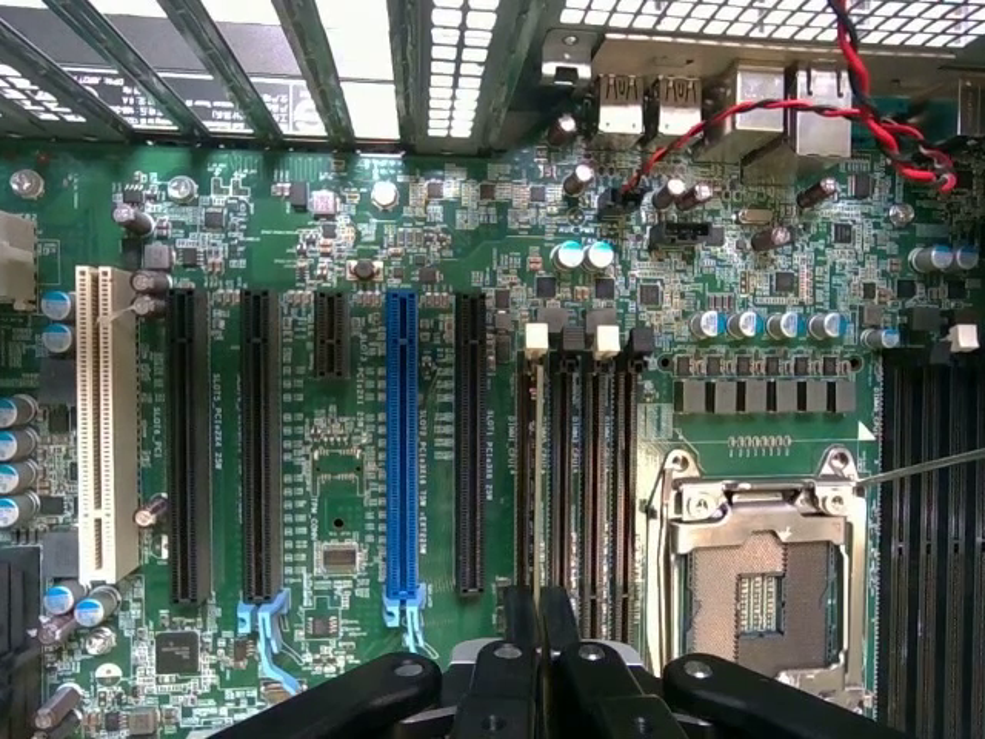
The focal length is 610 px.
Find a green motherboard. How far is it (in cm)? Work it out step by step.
Pixel: (299, 234)
Edge pixels: (39, 441), (878, 441)
Size in the image = 878 − 39 = 839 px
Actual size ≈ 26.3 cm
Depth = focal length × actual size ÷ size in the image = 610 × 26.3 ÷ 839 = 19.1 cm
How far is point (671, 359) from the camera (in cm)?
19.5
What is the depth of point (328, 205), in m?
0.18
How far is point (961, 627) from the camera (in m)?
0.20
